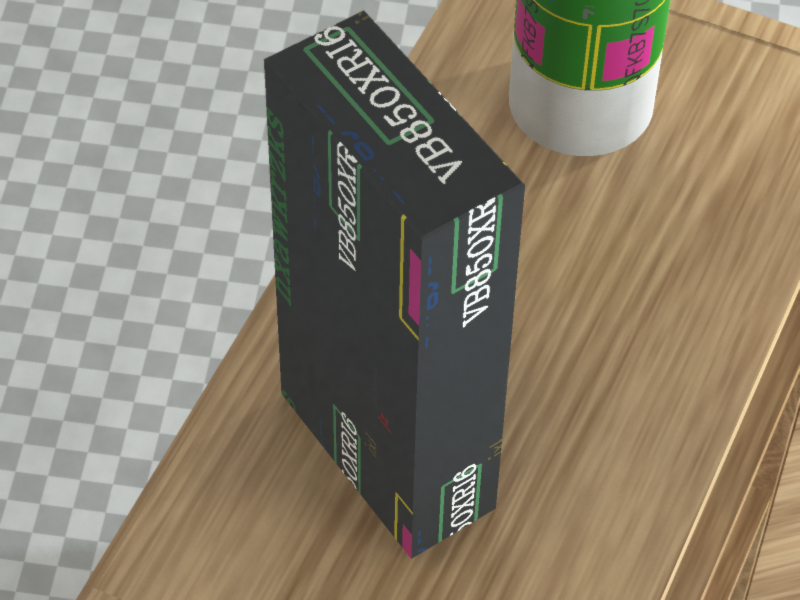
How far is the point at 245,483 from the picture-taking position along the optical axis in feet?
2.699

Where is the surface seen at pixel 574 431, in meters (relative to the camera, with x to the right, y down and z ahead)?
(0.065, 0.049, 0.838)

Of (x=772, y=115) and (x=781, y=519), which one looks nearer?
(x=772, y=115)

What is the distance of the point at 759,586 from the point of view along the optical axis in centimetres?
130.6

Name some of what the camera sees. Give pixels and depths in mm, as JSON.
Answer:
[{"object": "box", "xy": [391, 277], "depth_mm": 690}]

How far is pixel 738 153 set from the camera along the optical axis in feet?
3.015

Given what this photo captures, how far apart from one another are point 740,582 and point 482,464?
0.542m

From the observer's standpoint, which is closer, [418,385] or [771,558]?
[418,385]

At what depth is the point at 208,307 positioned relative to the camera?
1.496m

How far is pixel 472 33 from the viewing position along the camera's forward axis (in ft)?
3.138

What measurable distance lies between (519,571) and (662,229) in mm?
167

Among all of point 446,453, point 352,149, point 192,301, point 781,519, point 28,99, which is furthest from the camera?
point 28,99

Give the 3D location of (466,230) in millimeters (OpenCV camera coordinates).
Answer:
(20, -21, 666)

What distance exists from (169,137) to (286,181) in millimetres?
865

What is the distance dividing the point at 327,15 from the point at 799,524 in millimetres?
588

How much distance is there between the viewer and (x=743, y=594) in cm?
129.8

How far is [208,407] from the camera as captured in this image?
0.842 metres

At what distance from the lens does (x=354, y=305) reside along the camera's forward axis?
2.396ft
